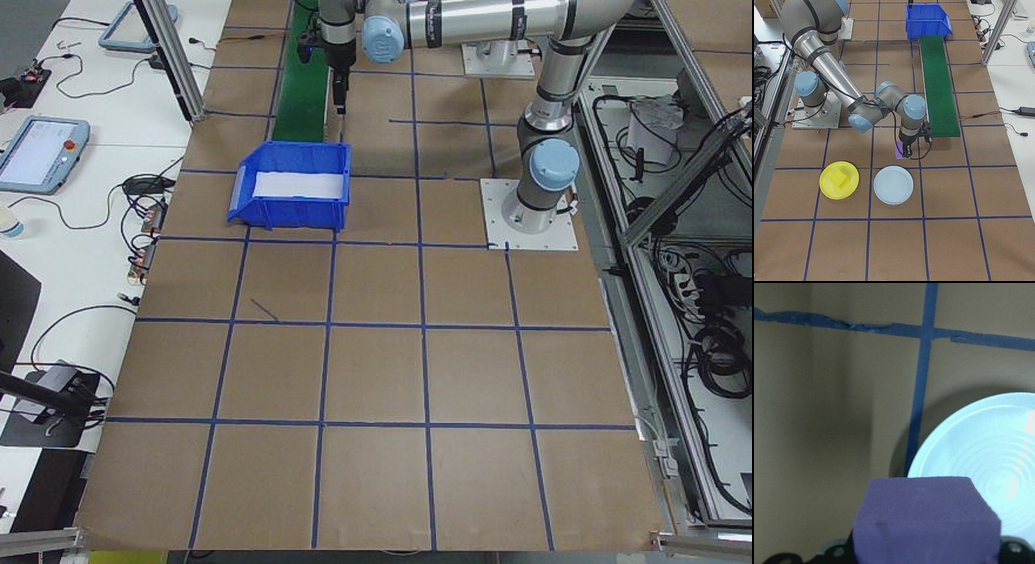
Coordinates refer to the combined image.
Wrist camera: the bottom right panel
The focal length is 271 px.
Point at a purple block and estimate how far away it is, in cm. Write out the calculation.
Position in the image: (926, 515)
Edge pixels: (855, 520), (999, 520)
Span in pixels = 999 − 855 = 144 px
True span ≈ 5.9 cm
Distance = focal length × true span / span in pixels = 271 × 5.9 / 144 = 11.1 cm
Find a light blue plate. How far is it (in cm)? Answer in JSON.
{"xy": [1009, 476], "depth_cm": 25.9}
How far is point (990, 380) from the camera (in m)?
0.24
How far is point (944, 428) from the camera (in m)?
0.24
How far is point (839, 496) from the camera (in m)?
0.26
